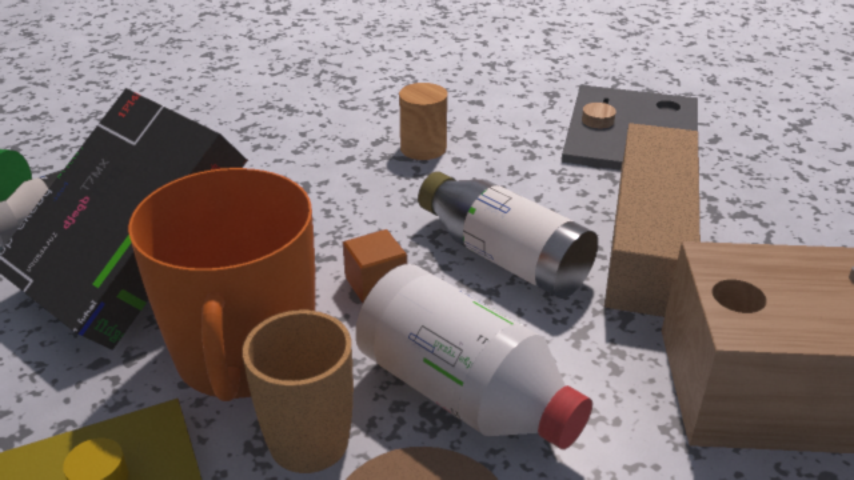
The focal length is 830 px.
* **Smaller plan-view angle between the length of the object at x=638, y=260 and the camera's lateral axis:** 76°
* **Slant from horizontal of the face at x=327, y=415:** 87°
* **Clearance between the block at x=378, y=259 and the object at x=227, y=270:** 3 centimeters
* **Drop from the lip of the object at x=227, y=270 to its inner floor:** 10 centimeters
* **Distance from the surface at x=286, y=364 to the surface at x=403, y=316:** 7 centimeters
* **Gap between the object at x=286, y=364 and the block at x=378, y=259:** 9 centimeters
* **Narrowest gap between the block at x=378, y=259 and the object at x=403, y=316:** 3 centimeters
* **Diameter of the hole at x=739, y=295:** 3 centimeters
